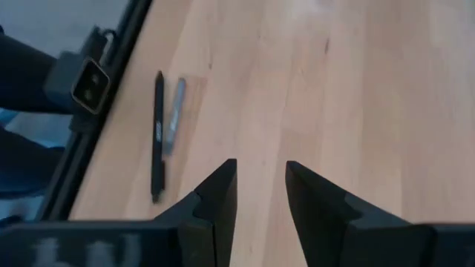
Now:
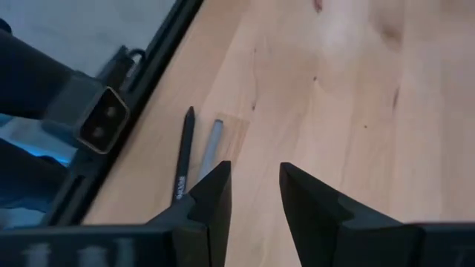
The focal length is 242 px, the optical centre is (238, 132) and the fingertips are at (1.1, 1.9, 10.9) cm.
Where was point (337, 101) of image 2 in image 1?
[278, 53]
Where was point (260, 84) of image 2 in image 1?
[214, 47]
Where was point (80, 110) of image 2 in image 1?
[72, 77]
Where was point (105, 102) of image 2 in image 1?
[89, 71]
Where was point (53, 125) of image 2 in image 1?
[53, 92]
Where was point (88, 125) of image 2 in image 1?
[80, 88]
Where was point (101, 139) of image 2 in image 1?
[91, 101]
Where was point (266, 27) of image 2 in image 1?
out of view
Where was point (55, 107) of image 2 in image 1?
[52, 77]
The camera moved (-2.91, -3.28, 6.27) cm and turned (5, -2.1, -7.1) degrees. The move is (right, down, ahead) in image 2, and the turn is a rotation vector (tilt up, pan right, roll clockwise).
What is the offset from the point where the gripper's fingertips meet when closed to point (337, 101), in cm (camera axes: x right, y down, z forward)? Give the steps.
In image 1: (278, 53)
Lens distortion: small
Without the rotation = (278, 53) rotated by (-5, 2.1, 7.1) degrees = (294, 81)
Parallax in x = 294 − 337 = -43 px
Pixels from centre = 294 − 238 = 56 px
Depth = (focal length × move right − pixels from centre × move ahead) ÷ parallax = (242 × (-2.91) − 56 × 6.27) ÷ (-43) = (-704.22 − 351.12) ÷ (-43) = -1055.34 ÷ (-43) = 24.5 cm
Right of the camera = (x − centre x) × depth ÷ focal length = (337 − 238) × 24.5 ÷ 242 = 10.0 cm
Down from the camera = (y − centre y) × depth ÷ focal length = (101 − 132) × 24.5 ÷ 242 = -3.1 cm
Offset = (right, down, depth) − fingertips = (10.0, -3.1, 24.5) − (1.1, 1.9, 10.9) = (8.9, -5.0, 13.6) cm
Between the fingers? no
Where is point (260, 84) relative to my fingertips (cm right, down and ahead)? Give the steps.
In image 1: (214, 47)
Lens distortion: small
Without the rotation = (214, 47) rotated by (-5, 2.1, 7.1) degrees = (233, 68)
Parallax in x = 233 − 260 = -27 px
Pixels from centre = 233 − 238 = -5 px
Depth = (focal length × move right − pixels from centre × move ahead) ÷ parallax = (242 × (-2.91) − (-5) × 6.27) ÷ (-27) = (-704.22 − (-31.35)) ÷ (-27) = -672.87 ÷ (-27) = 24.9 cm
Right of the camera = (x − centre x) × depth ÷ focal length = (260 − 238) × 24.9 ÷ 242 = 2.3 cm
Down from the camera = (y − centre y) × depth ÷ focal length = (84 − 132) × 24.9 ÷ 242 = -4.9 cm
Offset = (right, down, depth) − fingertips = (2.3, -4.9, 24.9) − (1.1, 1.9, 10.9) = (1.2, -6.8, 14.0) cm
Between the fingers? no
